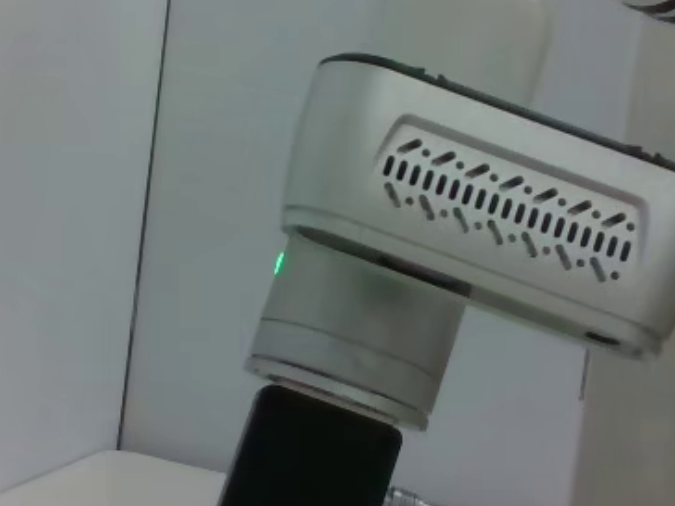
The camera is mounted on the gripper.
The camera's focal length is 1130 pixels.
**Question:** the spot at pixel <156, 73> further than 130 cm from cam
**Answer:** No

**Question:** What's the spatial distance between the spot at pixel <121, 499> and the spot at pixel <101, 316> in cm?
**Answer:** 16.4

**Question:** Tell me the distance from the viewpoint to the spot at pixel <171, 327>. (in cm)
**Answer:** 99.9

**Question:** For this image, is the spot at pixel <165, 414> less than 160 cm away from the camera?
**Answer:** Yes

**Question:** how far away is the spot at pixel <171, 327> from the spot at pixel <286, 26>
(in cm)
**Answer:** 28.3

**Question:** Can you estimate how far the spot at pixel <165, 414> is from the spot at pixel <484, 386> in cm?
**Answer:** 28.2

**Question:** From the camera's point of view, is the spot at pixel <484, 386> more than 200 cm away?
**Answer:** No

